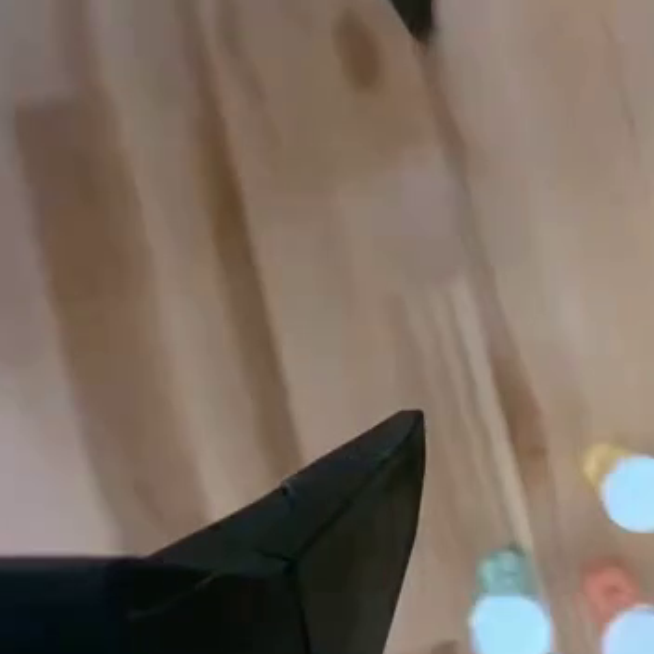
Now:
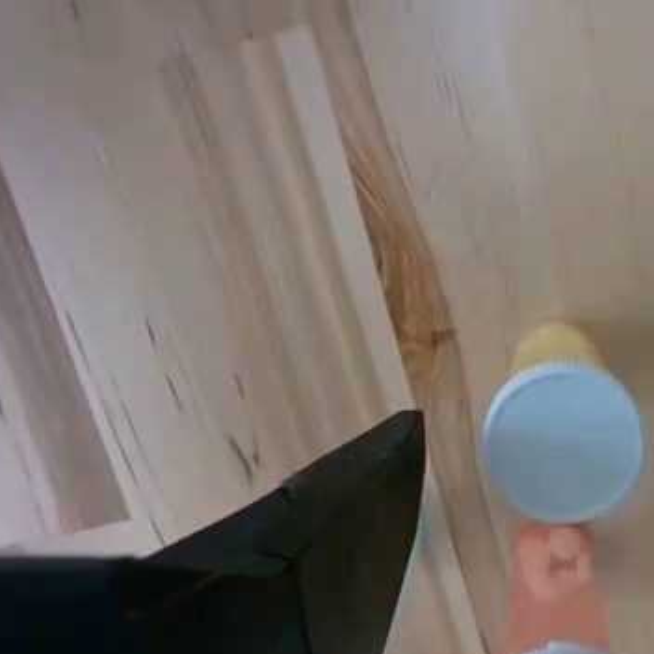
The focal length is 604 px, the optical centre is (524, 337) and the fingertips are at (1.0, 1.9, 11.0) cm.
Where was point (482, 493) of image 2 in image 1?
[562, 552]
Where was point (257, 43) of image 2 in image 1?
[438, 290]
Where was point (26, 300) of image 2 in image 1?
[288, 443]
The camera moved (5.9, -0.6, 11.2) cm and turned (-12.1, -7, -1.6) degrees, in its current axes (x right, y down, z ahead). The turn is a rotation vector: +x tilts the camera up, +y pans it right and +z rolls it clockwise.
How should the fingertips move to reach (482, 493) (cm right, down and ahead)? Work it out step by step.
Same point in image 1: (562, 552)
Lens distortion: small
With the camera's turn undone = (562, 552) rotated by (12.1, 7, 1.6) degrees = (629, 420)
Shift in x = 629 - 482 = 147 px
Pixels from centre = 629 - 524 = 105 px
Depth = (focal length * move right - pixels from centre * move ahead) / shift = (604 * 5.9 - 105 * 11.2) / 147 = (3563.6 - 1176) / 147 = 2387.6 / 147 = 16.2 cm
Right of the camera = (x - centre x) * depth / focal length = (482 - 524) * 16.2 / 604 = -1.1 cm
Down from the camera = (y - centre y) * depth / focal length = (493 - 337) * 16.2 / 604 = 4.2 cm
Offset = (right, down, depth) - fingertips = (-1.1, 4.2, 16.2) - (1.0, 1.9, 11.0) = (-2.1, 2.3, 5.2) cm
Between the fingers? no
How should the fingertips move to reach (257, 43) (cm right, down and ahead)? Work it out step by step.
Same point in image 1: (438, 290)
Lens distortion: small
With the camera's turn undone = (438, 290) rotated by (12.1, 7, 1.6) degrees = (514, 157)
Shift in x = 514 - 257 = 257 px
Pixels from centre = 514 - 524 = -10 px
Depth = (focal length * move right - pixels from centre * move ahead) / shift = (604 * 5.9 - (-10) * 11.2) / 257 = (3563.6 - (-112)) / 257 = 3675.6 / 257 = 14.3 cm
Right of the camera = (x - centre x) * depth / focal length = (257 - 524) * 14.3 / 604 = -6.3 cm
Down from the camera = (y - centre y) * depth / focal length = (43 - 337) * 14.3 / 604 = -7.0 cm
Offset = (right, down, depth) - fingertips = (-6.3, -7.0, 14.3) - (1.0, 1.9, 11.0) = (-7.3, -8.9, 3.3) cm
Between the fingers? no
